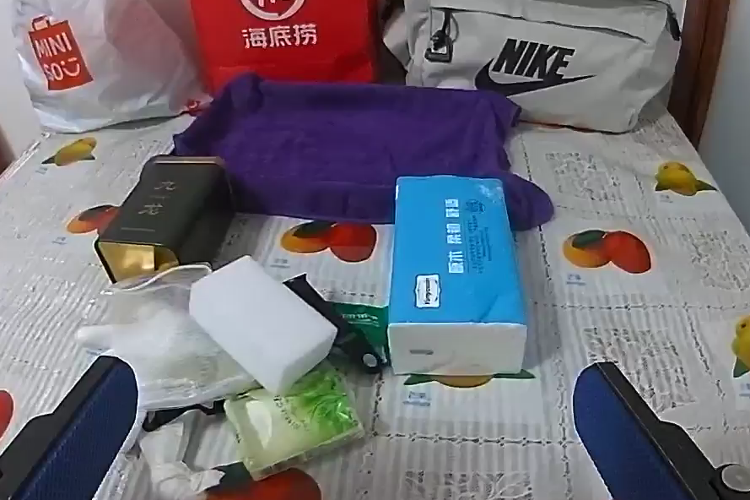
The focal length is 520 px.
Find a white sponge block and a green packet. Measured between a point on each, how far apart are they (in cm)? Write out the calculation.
White sponge block: pixel (243, 308), depth ≈ 30.6 cm
Green packet: pixel (290, 426), depth ≈ 28.4 cm
Offset in the image plane ≈ 7.3 cm
Depth offset = 30.6 − 28.4 = 2.2 cm
Total distance = √(offset in the image plane² + depth offset²) = √(7.3² + 2.2²) = 7.6 cm
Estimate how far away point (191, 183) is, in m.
0.426
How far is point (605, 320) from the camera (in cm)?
36.1
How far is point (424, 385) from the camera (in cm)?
33.2
